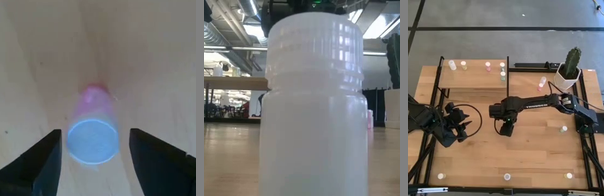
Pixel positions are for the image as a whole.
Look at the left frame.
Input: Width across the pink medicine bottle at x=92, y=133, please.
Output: About 0.024 meters.
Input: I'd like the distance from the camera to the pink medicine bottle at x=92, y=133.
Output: About 0.104 meters.
